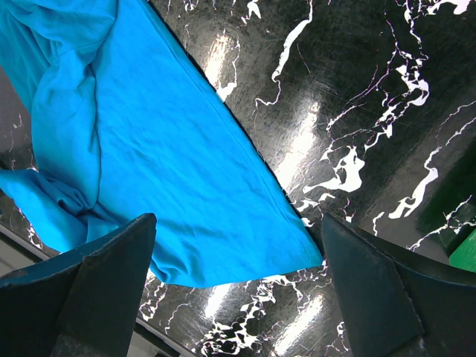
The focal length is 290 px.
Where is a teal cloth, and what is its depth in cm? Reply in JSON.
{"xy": [134, 135], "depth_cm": 30.0}
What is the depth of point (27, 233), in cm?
45.2
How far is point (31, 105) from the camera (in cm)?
32.8
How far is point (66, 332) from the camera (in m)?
0.073
